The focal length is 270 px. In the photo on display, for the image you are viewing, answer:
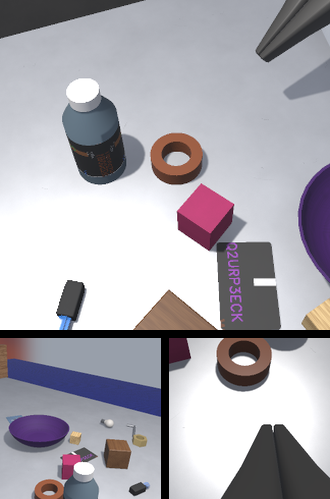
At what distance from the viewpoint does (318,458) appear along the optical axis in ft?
0.82

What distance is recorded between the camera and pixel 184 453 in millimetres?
247

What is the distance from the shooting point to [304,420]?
26.6 cm

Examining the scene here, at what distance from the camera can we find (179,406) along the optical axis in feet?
0.87
